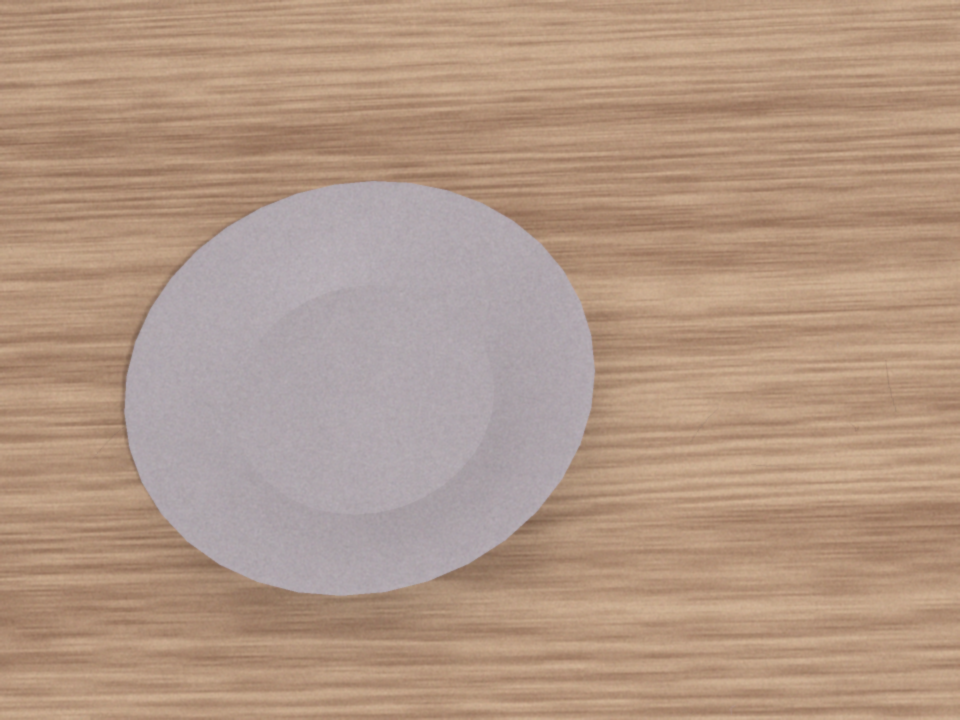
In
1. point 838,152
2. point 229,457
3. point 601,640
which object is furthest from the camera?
point 838,152

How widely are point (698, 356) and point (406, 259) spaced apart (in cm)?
11.6

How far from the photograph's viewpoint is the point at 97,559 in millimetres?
599

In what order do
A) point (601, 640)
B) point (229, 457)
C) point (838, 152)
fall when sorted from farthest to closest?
point (838, 152)
point (229, 457)
point (601, 640)

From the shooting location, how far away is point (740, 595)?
57.2 centimetres

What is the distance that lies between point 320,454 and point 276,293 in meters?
0.070

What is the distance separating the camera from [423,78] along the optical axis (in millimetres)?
695

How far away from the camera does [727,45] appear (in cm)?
69.1

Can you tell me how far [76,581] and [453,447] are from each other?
141 mm

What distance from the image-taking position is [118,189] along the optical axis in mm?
680

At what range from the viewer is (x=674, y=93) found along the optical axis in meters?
0.681

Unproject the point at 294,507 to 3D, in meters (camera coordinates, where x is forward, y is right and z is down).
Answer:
(0.597, -0.066, 0.052)

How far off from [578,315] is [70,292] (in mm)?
201

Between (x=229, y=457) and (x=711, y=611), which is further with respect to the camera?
(x=229, y=457)

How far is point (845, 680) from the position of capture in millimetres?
555

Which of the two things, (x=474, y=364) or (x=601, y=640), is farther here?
(x=474, y=364)

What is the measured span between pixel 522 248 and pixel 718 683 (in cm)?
17.6

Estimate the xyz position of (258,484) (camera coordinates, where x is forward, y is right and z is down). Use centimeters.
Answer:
(60.2, -7.9, 4.4)

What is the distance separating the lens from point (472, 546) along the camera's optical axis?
0.568 m

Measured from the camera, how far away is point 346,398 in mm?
618

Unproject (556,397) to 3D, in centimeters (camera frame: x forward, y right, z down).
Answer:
(59.9, 2.7, 1.3)

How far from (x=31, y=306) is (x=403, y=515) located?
0.583 ft
